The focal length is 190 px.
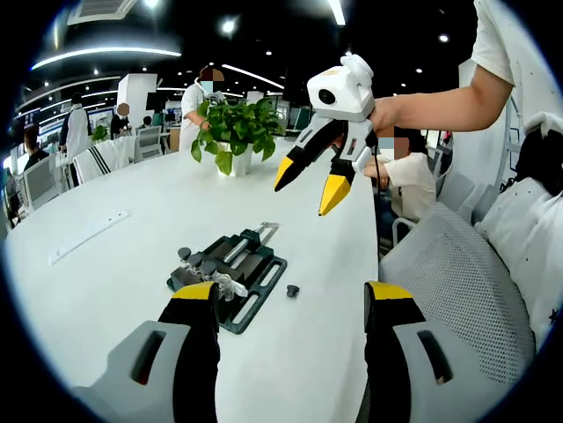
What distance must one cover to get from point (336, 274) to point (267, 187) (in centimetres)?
39.7

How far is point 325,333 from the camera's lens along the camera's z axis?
19.2 cm

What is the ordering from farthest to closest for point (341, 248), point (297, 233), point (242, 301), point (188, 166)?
1. point (188, 166)
2. point (297, 233)
3. point (341, 248)
4. point (242, 301)

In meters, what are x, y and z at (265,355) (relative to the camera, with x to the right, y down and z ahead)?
(-0.027, 0.169, 0.159)

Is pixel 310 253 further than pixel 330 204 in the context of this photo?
Yes

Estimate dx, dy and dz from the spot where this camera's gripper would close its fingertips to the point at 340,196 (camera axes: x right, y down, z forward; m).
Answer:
(0.056, -0.068, 0.091)

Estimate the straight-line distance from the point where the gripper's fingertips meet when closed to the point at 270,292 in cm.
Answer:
15.0

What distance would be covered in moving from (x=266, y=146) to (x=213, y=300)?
24.87 inches

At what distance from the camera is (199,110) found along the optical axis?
1.848 ft

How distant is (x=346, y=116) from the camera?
0.21m

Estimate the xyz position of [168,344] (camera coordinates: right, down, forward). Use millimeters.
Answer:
(-46, 53, 45)

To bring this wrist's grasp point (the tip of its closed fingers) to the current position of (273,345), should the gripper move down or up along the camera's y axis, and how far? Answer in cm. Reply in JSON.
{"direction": "down", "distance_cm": 10.4}

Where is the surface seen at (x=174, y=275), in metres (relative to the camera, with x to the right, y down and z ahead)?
(-0.145, 0.089, 0.193)

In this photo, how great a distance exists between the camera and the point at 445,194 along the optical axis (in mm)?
1817

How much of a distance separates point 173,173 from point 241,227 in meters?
0.52

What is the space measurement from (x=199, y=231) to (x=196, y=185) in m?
0.28

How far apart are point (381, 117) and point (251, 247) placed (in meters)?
0.28

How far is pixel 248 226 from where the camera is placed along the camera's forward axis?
1.307 feet

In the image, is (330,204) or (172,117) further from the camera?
(172,117)

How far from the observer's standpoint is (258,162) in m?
0.92

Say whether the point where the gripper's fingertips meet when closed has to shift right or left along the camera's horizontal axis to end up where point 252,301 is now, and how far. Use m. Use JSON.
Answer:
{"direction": "left", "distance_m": 0.052}

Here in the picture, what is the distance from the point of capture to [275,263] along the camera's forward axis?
30.1 centimetres

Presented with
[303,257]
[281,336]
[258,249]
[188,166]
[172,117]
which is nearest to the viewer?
[281,336]

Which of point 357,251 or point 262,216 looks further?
point 262,216

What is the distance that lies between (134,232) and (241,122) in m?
0.48

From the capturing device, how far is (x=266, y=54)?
11.362 ft

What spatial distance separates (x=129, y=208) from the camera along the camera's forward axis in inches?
15.17
